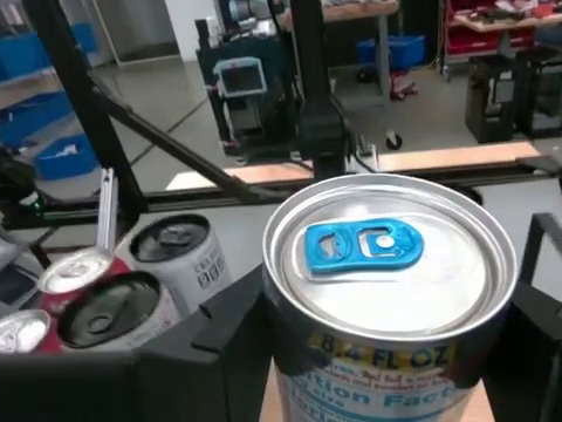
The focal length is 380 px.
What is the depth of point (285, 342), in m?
0.080
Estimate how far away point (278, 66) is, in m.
2.552
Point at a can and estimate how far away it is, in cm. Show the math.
Position in the image: (390, 256)
Opposite edges: (267, 297), (509, 297)
Size in pixels = 509 − 267 = 242 px
Real size ≈ 4.7 cm
Distance from the camera = focal length × real size / size in pixels = 380 × 4.7 / 242 = 7.4 cm
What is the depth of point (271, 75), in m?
2.593
